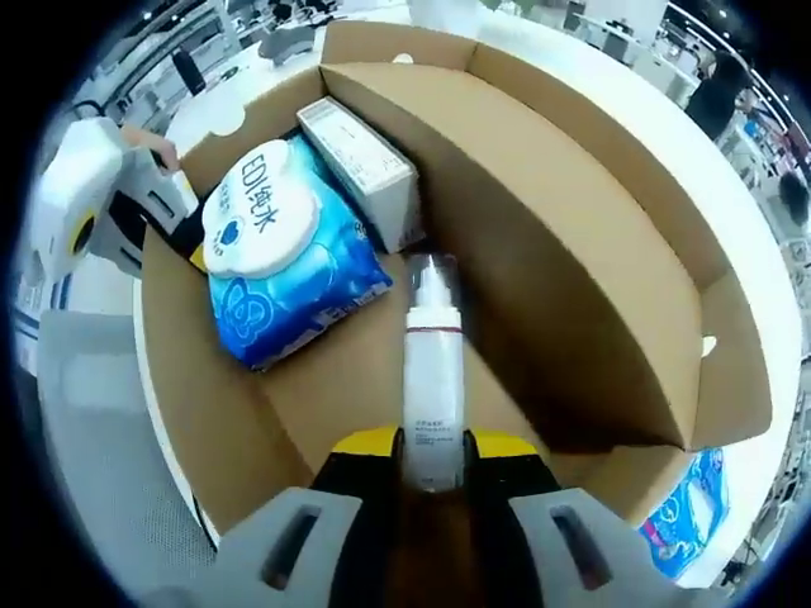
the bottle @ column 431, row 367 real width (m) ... 0.028
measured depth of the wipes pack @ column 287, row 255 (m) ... 0.103
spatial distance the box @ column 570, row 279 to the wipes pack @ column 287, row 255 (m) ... 0.110
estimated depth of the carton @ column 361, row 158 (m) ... 0.111
